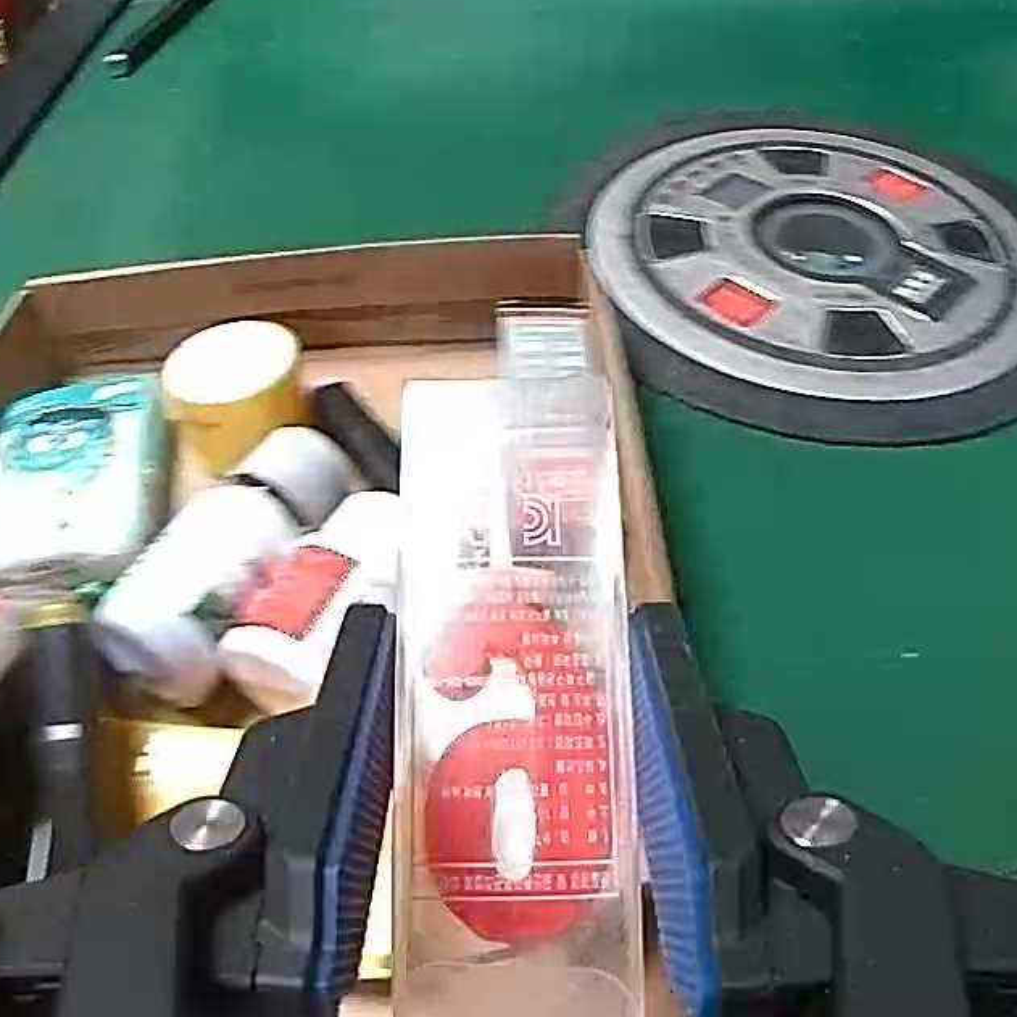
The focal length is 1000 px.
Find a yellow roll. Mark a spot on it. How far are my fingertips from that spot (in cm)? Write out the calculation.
Where the fingertips would meet: at (510, 634), depth: about 13.1 cm
Yellow roll: at (234, 377), depth: about 28.0 cm
Forward = object depth - fingertip depth = 28.0 - 13.1 = 14.9 cm
Right of the fingertips: about -8.0 cm
Down from the fingertips: about -3.4 cm
Total distance = sqrt(forward^2 + right^2 + down^2) = sqrt(14.9^2 + (-8.0)^2 + (-3.4)^2) = 17.3 cm
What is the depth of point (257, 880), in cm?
7.3
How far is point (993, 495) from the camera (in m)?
0.282
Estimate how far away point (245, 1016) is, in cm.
6.4
